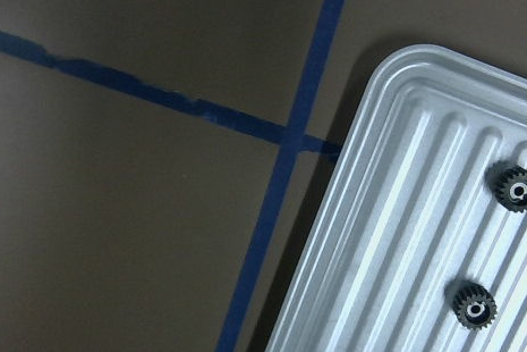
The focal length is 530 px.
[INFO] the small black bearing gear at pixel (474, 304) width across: 2.1 cm.
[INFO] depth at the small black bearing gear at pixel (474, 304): 28.3 cm.
